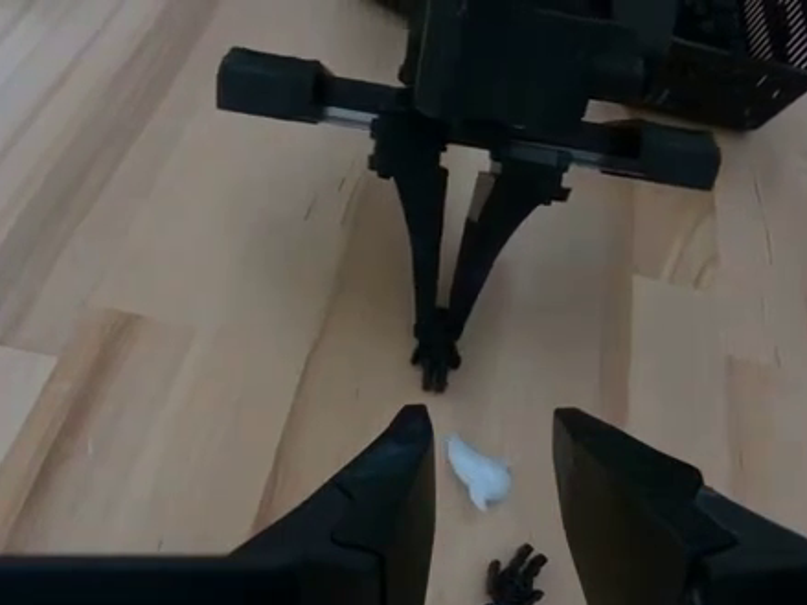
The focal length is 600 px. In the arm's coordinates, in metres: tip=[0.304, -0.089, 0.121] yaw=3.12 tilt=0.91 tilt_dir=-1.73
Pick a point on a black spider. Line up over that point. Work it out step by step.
Black spider: at (511, 589)
Where the gripper would land: (421, 571)
Error right in the image ≈ 0.031 m
Error up in the image ≈ -0.007 m
Image right, in the arm's axes = (cos(yaw), sin(yaw)) = (cos(3.12), sin(3.12)) = (-1.000, 0.022)
Image up, in the arm's axes = (-sin(yaw), cos(yaw)) = (-0.022, -1.000)
Move = error right × image right + error up × image up = 0.031 × (-1.000, 0.022) + (-0.007) × (-0.022, -1.000) = (-0.031, 0.008) m
Goal = tip + move = (0.304, -0.089) + (-0.031, 0.008) = (0.273, -0.081) m
Length of the move = √((-0.031)² + 0.008²) = 0.032 m
Lined up already (within 0.02 m)? 0.032 ≥ 0.02, so no
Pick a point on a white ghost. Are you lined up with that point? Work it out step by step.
White ghost: at (482, 471)
Where the gripper would land: (421, 571)
Error right in the image ≈ 0.021 m
Error up in the image ≈ 0.035 m
Image right, in the arm's axes = (cos(yaw), sin(yaw)) = (cos(3.12), sin(3.12)) = (-1.000, 0.022)
Image up, in the arm's axes = (-sin(yaw), cos(yaw)) = (-0.022, -1.000)
Move = error right × image right + error up × image up = 0.021 × (-1.000, 0.022) + 0.035 × (-0.022, -1.000) = (-0.022, -0.035) m
Goal = tip + move = (0.304, -0.089) + (-0.022, -0.035) = (0.282, -0.124) m
Length of the move = √((-0.022)² + (-0.035)²) = 0.041 m
Lined up (within 0.02 m)? 0.041 ≥ 0.02, so no
